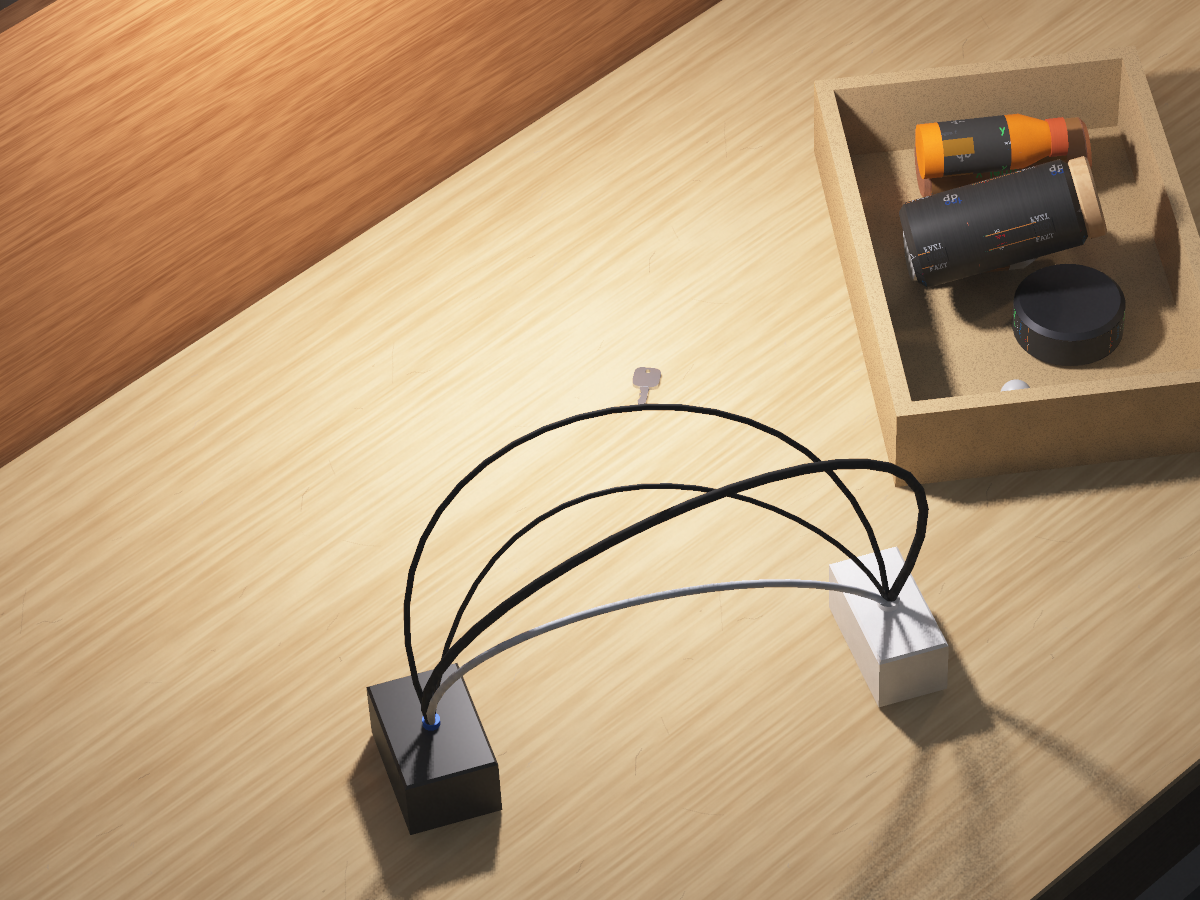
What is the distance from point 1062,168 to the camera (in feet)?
9.996

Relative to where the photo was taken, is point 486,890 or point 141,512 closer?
point 486,890

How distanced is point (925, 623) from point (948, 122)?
489 mm

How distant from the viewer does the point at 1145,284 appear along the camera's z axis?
314.1 centimetres

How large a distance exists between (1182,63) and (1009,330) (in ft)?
1.158

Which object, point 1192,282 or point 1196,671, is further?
point 1192,282

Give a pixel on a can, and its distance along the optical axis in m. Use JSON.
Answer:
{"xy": [1068, 314], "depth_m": 3.071}

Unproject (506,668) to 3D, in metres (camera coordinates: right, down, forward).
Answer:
(-0.067, 0.157, 2.895)

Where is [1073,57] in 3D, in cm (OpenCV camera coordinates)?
(37.8, -31.3, 322.2)

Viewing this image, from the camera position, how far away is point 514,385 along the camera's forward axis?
121.83 inches

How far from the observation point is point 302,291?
3.176 m

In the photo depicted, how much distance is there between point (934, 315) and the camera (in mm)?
3126

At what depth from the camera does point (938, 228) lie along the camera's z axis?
3.047m

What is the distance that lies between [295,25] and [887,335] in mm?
503

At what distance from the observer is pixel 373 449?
120.18 inches

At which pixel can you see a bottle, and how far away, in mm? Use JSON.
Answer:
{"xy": [987, 144], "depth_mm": 3139}

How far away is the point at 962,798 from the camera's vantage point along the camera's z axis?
2.796 m

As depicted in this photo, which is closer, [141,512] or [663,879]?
[663,879]

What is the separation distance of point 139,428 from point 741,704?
0.537m
